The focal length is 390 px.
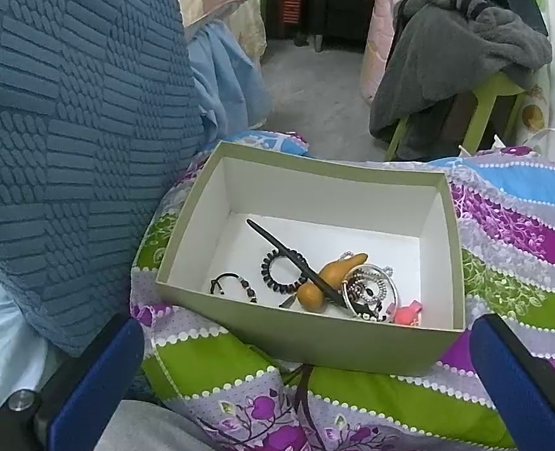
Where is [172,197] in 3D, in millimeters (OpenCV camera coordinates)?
(-107, -28, 389)

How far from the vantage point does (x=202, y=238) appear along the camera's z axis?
400 mm

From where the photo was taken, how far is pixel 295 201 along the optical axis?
448 millimetres

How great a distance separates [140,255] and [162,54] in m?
0.216

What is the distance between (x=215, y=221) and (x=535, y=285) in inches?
16.00

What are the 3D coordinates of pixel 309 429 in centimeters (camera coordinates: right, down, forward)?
(2.6, 18.9, 32.7)

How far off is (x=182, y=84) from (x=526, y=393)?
1.524ft

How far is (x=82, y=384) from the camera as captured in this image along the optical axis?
7.7 cm

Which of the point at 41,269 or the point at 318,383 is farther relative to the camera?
the point at 318,383

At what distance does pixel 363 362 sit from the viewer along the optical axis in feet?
1.102

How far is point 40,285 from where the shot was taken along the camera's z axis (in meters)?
0.238

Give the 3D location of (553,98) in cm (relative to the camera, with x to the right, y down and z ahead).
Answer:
(77.6, -35.1, 85.9)

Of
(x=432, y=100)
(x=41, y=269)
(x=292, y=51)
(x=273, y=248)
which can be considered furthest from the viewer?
(x=292, y=51)

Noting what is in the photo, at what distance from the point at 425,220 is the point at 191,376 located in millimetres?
305

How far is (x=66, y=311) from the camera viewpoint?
0.268 m

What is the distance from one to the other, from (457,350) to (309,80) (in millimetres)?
1365

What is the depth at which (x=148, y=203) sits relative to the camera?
395 millimetres

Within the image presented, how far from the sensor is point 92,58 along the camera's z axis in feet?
0.905

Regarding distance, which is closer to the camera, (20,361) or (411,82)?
(20,361)

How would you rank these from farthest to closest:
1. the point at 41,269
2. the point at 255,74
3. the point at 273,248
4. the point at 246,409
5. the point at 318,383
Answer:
the point at 255,74
the point at 273,248
the point at 318,383
the point at 246,409
the point at 41,269

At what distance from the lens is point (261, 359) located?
296mm

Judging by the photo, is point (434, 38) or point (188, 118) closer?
point (188, 118)

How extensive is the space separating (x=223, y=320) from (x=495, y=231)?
38.0cm
